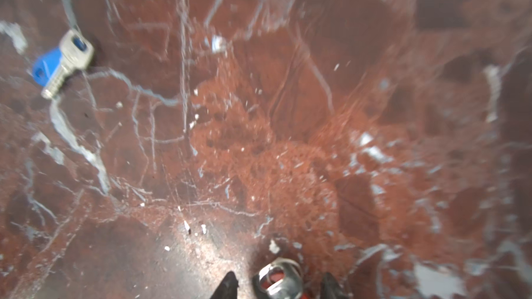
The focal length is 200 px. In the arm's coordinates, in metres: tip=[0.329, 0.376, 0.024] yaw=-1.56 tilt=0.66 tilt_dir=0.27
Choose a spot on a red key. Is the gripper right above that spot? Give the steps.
Red key: at (283, 295)
Going straight down, the gripper lands at: (276, 276)
Error right in the picture ~ 0.004 m
Error up in the picture ~ -0.008 m
Picture right, in the arm's axes = (cos(yaw), sin(yaw)) = (cos(-1.56), sin(-1.56)) = (0.011, -1.000)
Picture up, in the arm's axes = (-sin(yaw), cos(yaw)) = (1.000, 0.011)
Move = error right * picture right + error up * picture up = 0.004 * (0.011, -1.000) + (-0.008) * (1.000, 0.011) = (-0.008, -0.004) m
New position = tip + move = (0.329, 0.376) + (-0.008, -0.004) = (0.321, 0.372) m
Length of the move = sqrt((-0.008)**2 + (-0.004)**2) = 0.009 m
Lined up (within 0.02 m)? 0.009 < 0.02, so yes
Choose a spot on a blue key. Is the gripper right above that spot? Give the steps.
Blue key: at (61, 65)
Going straight down, the gripper lands at: (276, 276)
Error right in the picture ~ -0.160 m
Error up in the picture ~ 0.129 m
Picture right, in the arm's axes = (cos(yaw), sin(yaw)) = (cos(-1.56), sin(-1.56)) = (0.011, -1.000)
Picture up, in the arm's axes = (-sin(yaw), cos(yaw)) = (1.000, 0.011)
Move = error right * picture right + error up * picture up = -0.160 * (0.011, -1.000) + 0.129 * (1.000, 0.011) = (0.127, 0.161) m
New position = tip + move = (0.329, 0.376) + (0.127, 0.161) = (0.456, 0.537) m
Length of the move = sqrt(0.127**2 + 0.161**2) = 0.205 m
Lined up (within 0.02 m)? 0.205 >= 0.02, so no
